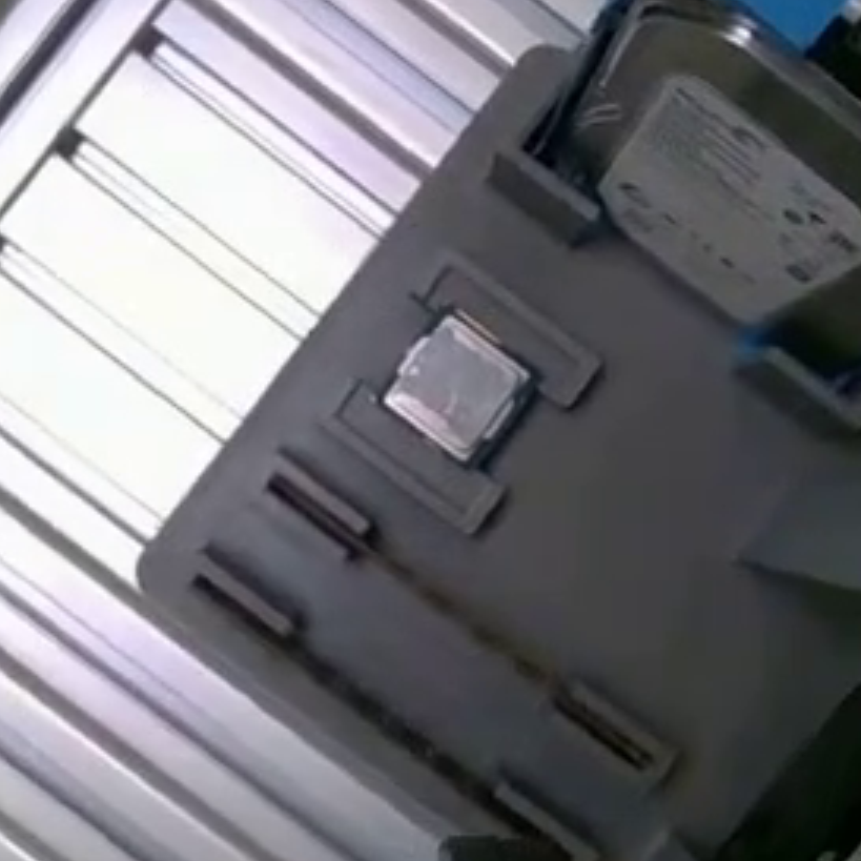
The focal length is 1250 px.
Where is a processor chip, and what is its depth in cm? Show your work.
Position in the image: (455, 386)
Edge pixels: (409, 350), (506, 425)
Size in the image = √((506 - 409)² + (425 - 350)²) = 123 px
True size ≈ 3.6 cm
Distance from the camera = focal length · true size / size in the image = 1250 · 3.6 / 123 = 36.6 cm
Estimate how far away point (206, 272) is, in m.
0.379
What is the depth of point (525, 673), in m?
0.372
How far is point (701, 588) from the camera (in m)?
0.375
